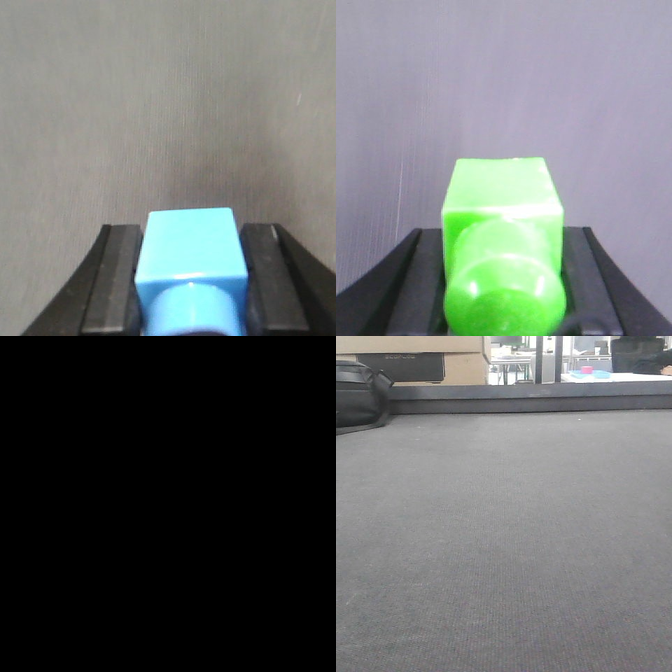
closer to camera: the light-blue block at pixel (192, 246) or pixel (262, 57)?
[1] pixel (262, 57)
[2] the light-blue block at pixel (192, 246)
[2] the light-blue block at pixel (192, 246)
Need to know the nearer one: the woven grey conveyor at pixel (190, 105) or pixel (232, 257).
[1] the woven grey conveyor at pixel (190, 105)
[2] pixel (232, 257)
[2] pixel (232, 257)
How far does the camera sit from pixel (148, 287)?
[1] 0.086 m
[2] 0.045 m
[1] 0.086 m
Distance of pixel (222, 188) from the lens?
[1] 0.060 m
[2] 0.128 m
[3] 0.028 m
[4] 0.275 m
[4] 0.275 m
